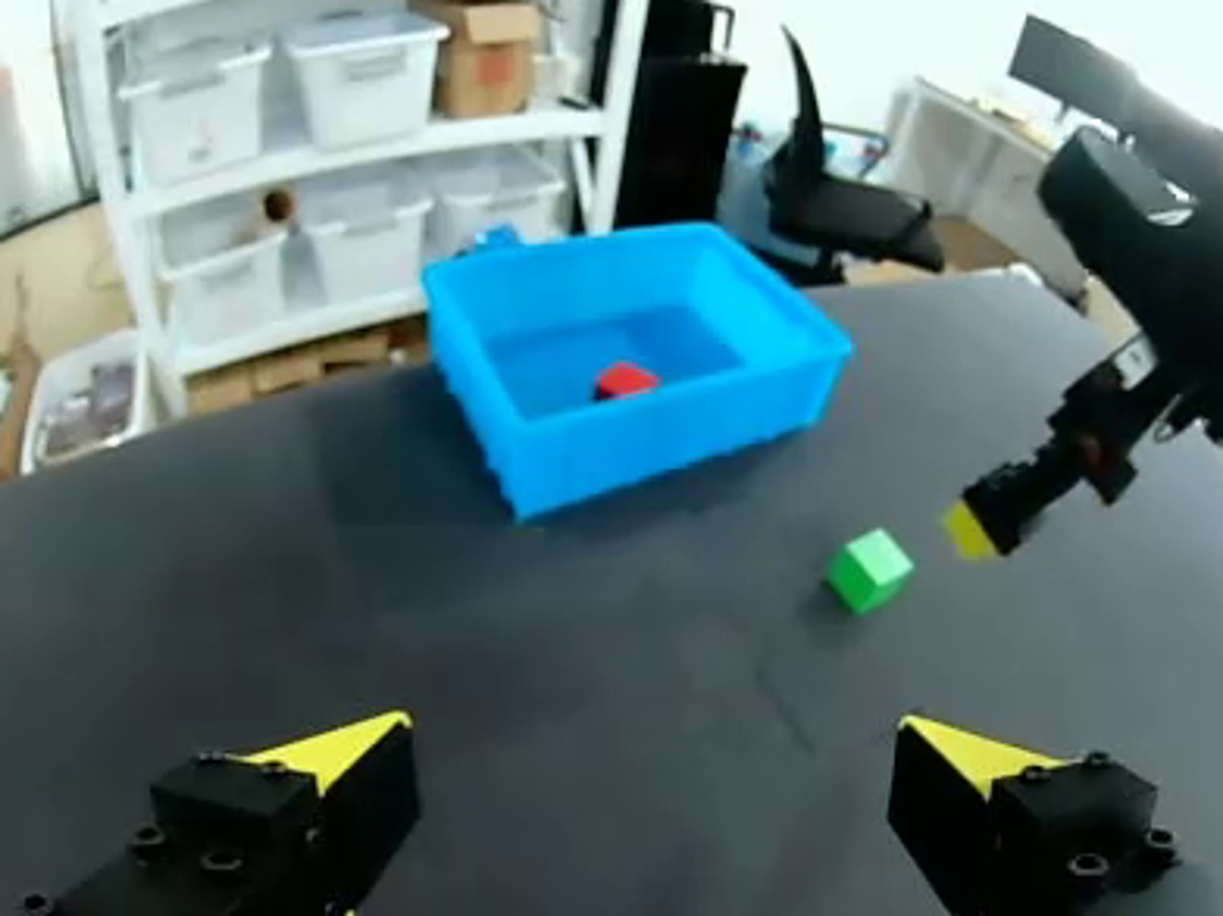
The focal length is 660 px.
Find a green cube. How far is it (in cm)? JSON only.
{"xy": [871, 564], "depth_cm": 33.7}
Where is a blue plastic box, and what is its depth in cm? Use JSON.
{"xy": [670, 298], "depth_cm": 50.6}
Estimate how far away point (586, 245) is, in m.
0.430
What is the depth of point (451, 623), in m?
0.304
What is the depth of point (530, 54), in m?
1.166
